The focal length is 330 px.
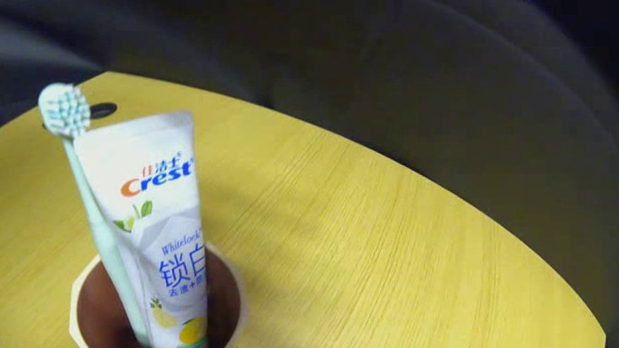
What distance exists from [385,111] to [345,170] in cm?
9.6

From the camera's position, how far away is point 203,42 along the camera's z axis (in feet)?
1.274

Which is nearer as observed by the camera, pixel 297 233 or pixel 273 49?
pixel 297 233

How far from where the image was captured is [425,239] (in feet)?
1.051

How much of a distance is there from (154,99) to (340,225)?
339mm

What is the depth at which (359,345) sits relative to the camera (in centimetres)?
21.2

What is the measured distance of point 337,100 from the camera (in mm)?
396

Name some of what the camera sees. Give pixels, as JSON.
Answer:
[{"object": "cup", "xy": [103, 321]}]

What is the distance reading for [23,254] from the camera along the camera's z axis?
19.2 centimetres

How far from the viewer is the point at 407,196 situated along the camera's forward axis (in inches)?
14.46

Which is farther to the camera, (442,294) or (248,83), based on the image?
(248,83)

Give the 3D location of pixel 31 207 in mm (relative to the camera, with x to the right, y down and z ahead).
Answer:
(-278, 23, 237)

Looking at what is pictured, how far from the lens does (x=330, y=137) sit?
16.69 inches

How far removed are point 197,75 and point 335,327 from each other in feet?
1.384

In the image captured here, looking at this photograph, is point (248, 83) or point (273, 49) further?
point (248, 83)

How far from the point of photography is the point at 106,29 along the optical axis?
0.392 m

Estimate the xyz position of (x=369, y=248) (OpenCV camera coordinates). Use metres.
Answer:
(0.058, 0.072, 0.290)

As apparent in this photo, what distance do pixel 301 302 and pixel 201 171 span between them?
18.3 cm
